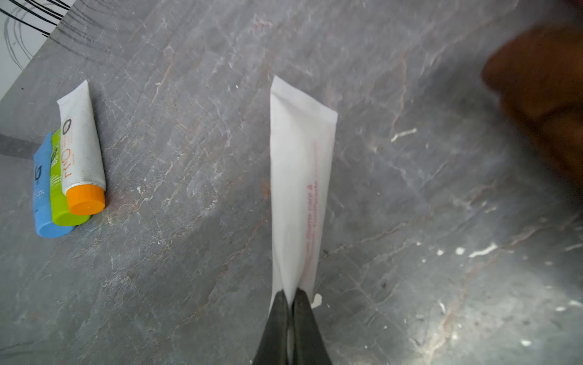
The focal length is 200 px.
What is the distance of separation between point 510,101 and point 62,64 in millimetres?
527

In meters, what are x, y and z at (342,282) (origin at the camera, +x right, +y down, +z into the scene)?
(0.034, 0.060, 0.132)

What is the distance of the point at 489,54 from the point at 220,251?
0.719ft

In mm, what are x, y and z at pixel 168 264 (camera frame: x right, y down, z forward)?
(-110, 68, 185)

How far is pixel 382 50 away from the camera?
0.471ft

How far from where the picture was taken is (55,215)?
0.207m

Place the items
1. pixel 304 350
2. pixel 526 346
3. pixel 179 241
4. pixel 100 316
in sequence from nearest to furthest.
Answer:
pixel 304 350 → pixel 526 346 → pixel 179 241 → pixel 100 316

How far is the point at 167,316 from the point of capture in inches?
6.97

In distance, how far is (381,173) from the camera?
133 mm

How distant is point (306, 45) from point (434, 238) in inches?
6.25

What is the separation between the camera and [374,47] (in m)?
0.146

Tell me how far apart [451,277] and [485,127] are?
0.082m

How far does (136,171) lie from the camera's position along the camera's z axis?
0.216 meters

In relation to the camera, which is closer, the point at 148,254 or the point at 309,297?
the point at 309,297

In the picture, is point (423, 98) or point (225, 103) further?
point (225, 103)

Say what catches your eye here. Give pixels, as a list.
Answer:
- white toothpaste tube [300, 189]

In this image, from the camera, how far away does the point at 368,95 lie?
143 millimetres

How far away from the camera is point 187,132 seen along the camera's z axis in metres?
0.198
